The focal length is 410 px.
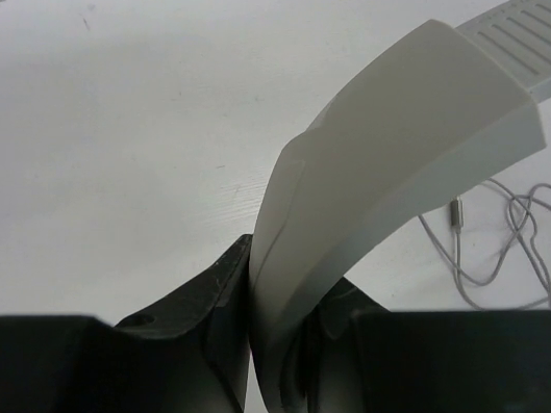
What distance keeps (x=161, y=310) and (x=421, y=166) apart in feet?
0.18

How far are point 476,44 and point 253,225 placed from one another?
1.334 feet

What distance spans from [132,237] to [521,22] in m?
0.43

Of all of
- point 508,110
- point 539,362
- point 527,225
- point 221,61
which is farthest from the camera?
point 527,225

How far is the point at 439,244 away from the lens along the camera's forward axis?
51.4 centimetres

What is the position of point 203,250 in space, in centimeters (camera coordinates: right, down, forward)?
(-7.9, 4.9, 46.1)

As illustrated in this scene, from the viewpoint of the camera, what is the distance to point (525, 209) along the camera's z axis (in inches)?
21.66

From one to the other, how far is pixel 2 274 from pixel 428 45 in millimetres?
466

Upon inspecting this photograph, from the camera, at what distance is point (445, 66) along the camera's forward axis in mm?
75

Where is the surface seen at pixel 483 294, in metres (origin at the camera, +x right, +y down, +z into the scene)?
(0.272, 0.116, 0.515)

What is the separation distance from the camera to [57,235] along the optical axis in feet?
1.43

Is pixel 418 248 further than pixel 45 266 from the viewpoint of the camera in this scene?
Yes

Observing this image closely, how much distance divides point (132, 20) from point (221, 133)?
0.17 metres

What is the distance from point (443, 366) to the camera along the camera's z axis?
31 millimetres

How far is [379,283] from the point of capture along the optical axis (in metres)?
0.49

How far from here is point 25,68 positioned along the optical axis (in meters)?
0.46

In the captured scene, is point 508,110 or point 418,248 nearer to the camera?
point 508,110

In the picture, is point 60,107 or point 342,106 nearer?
point 342,106

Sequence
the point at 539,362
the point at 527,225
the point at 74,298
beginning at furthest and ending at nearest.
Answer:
the point at 527,225, the point at 74,298, the point at 539,362

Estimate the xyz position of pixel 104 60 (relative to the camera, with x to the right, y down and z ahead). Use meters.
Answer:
(-0.196, -0.168, 0.476)

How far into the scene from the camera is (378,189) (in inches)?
2.77

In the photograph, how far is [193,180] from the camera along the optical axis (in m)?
0.47

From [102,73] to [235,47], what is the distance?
160 millimetres
